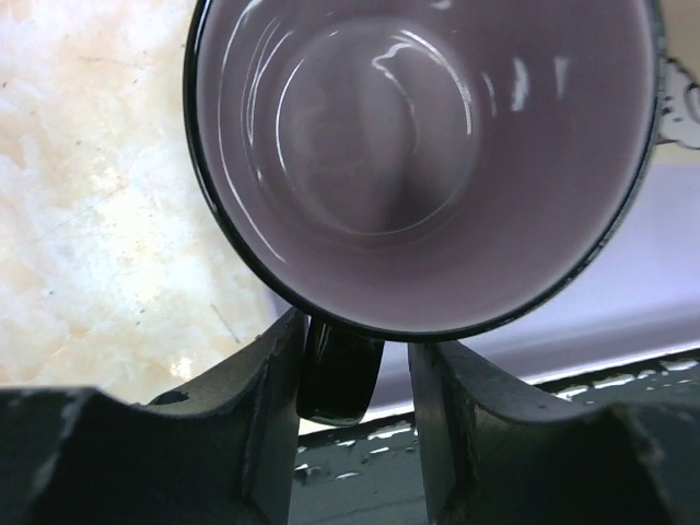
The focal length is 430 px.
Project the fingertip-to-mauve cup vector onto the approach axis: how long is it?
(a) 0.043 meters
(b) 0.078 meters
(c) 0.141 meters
(a) 0.043 meters
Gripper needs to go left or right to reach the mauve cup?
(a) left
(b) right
(b) right
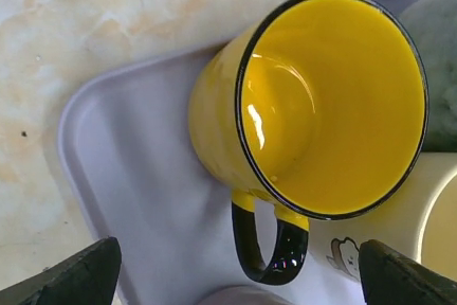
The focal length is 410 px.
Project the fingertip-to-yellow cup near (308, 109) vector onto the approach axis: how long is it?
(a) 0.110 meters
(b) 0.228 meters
(a) 0.110 meters
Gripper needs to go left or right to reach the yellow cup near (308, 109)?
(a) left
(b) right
(b) right
